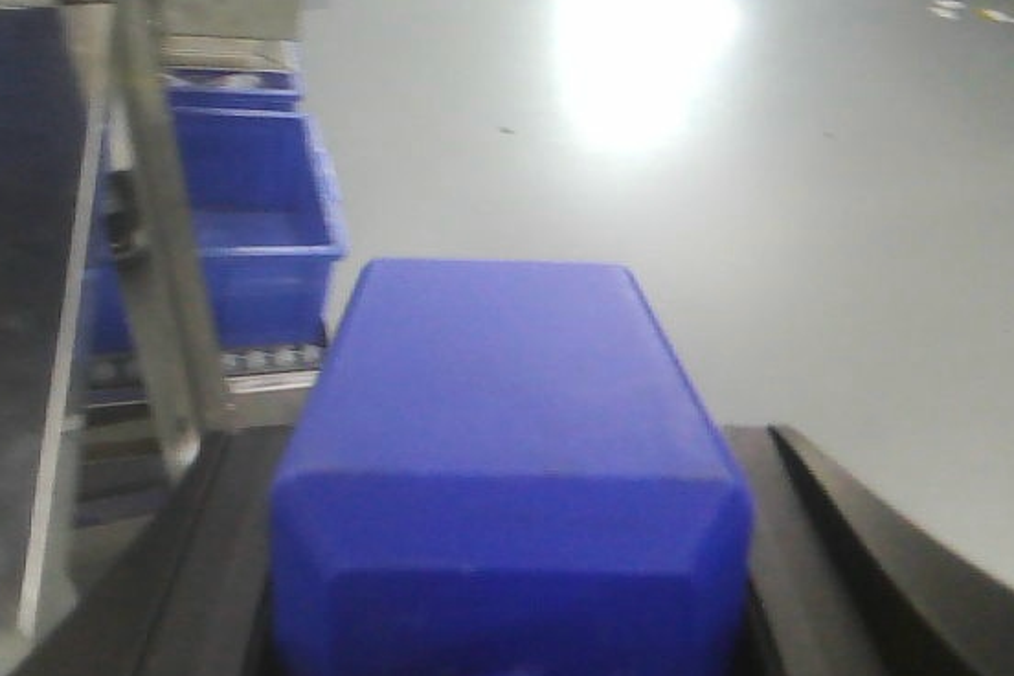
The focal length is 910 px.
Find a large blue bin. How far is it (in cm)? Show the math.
Position in the image: (509, 498)
Edges: (274, 487), (744, 487)
Apparent span = 744 - 274 = 470 px
True span ≈ 3.8 cm
Distance = focal length × true span / apparent span = 910 × 3.8 / 470 = 7.4 cm
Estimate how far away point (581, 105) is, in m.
2.24
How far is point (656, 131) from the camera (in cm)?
220.2
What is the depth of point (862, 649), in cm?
7.8
